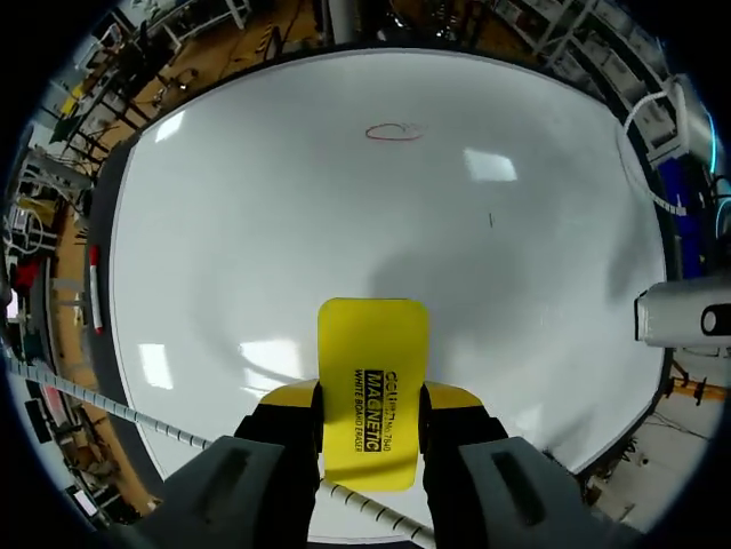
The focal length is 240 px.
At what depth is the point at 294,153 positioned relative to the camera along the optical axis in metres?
0.18

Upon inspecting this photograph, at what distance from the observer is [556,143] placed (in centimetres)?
18.5

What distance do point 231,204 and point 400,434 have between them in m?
0.21

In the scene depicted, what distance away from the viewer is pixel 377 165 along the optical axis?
18.1cm

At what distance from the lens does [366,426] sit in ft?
0.29

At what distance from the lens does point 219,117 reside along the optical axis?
0.19 m

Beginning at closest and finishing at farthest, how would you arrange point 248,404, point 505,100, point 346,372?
point 346,372, point 248,404, point 505,100

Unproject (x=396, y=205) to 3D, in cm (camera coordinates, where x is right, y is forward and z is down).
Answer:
(2.0, 17.9, -5.7)

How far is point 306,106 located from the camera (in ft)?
0.61

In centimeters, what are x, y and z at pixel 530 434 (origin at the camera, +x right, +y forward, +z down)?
(15.9, 16.4, 15.4)

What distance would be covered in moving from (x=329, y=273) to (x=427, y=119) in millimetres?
168

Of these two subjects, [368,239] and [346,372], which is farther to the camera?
[368,239]

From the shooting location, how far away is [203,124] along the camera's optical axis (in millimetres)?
189

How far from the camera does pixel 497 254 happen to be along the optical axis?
17.6 cm

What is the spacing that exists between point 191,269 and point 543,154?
1.215ft

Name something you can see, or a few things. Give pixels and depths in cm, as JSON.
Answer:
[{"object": "yellow eraser", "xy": [374, 356], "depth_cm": 9.3}]

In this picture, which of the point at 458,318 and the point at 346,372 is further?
the point at 458,318

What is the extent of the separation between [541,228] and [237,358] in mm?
291
